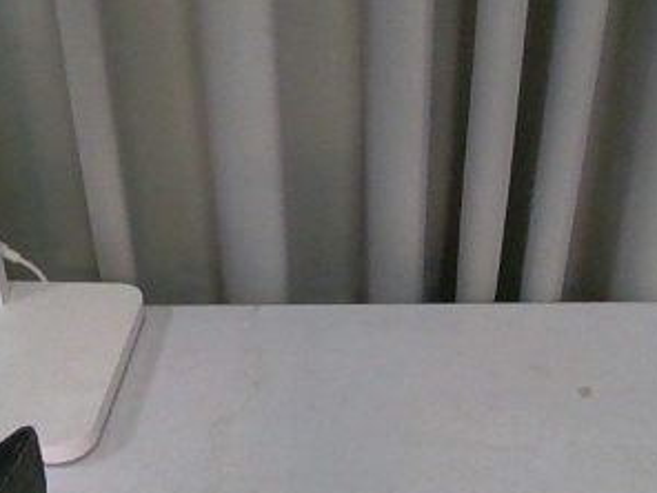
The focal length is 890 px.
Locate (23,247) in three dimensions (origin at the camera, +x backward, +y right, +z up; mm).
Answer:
(-656, -228, -1)

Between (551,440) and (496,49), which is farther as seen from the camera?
(496,49)

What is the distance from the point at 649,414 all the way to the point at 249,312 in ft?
0.837

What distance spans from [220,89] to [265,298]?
15.9 centimetres

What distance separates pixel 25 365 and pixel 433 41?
31.6cm

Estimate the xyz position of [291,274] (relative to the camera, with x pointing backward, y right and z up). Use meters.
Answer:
(-0.653, -0.027, -0.020)

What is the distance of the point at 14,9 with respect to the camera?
56.6 centimetres

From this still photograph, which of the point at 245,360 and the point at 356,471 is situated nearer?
the point at 356,471

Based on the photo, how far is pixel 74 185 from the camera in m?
0.630

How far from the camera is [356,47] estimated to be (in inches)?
22.43

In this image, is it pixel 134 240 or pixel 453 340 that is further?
pixel 134 240

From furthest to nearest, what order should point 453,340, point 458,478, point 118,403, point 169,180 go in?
point 169,180
point 453,340
point 118,403
point 458,478

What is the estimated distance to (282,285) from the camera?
63.8 cm

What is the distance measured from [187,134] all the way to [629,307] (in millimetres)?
318

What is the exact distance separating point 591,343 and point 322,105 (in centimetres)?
23.1

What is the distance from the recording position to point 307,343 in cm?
55.8

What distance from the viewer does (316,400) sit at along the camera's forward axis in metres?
0.510

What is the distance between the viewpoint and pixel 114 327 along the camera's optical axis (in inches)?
21.47

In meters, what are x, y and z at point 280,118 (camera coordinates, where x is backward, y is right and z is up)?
(-0.589, -0.032, 0.085)

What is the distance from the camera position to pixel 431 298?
0.657m

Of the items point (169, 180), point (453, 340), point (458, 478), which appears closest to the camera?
point (458, 478)

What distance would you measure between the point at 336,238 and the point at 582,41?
0.721 feet

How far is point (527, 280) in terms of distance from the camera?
2.025 ft
